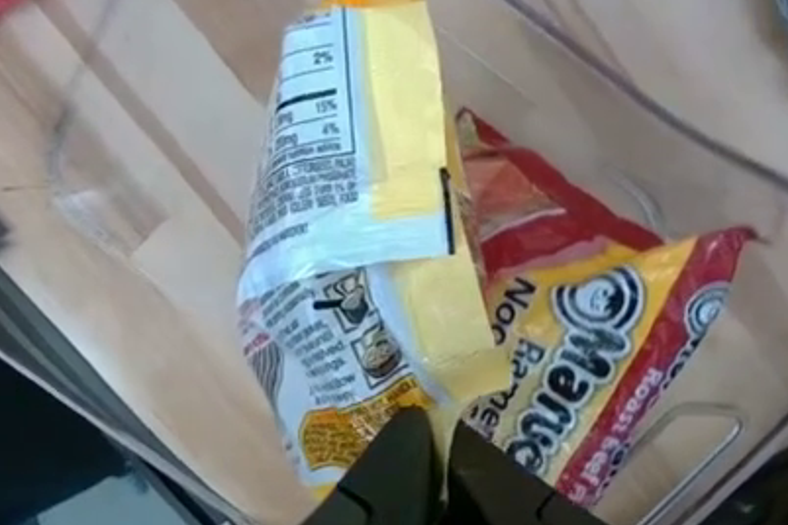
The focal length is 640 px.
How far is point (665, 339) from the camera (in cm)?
16.7
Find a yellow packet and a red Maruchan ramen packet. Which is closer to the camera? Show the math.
Yellow packet: pixel (361, 306), depth ≈ 11.1 cm
Red Maruchan ramen packet: pixel (600, 318), depth ≈ 17.1 cm
Comparison: 11.1 < 17.1
Closer to the camera: yellow packet
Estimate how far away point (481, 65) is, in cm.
23.0
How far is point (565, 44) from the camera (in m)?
0.224
